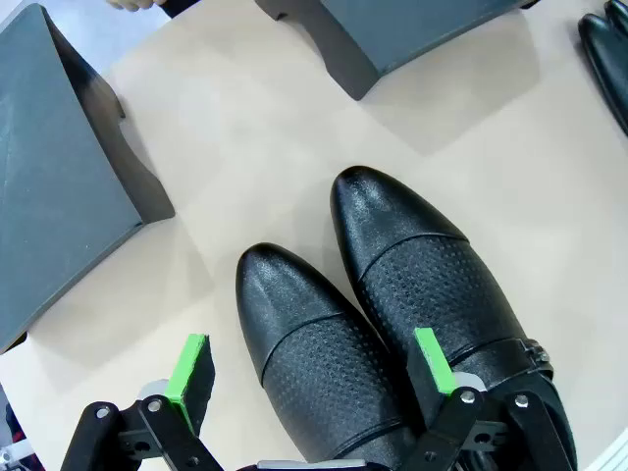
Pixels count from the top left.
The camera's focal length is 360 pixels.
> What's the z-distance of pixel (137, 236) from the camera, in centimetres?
About 27.0 centimeters.
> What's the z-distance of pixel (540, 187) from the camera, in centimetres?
About 24.5 centimeters.
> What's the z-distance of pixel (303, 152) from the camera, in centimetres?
About 26.6 centimeters.
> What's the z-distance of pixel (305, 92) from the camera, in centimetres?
About 27.2 centimeters.
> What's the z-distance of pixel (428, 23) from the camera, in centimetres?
About 20.2 centimeters.
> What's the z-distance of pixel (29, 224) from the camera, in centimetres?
About 20.0 centimeters.
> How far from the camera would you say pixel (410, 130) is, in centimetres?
About 26.0 centimeters.
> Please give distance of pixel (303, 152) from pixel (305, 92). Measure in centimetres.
About 5.3 centimeters.
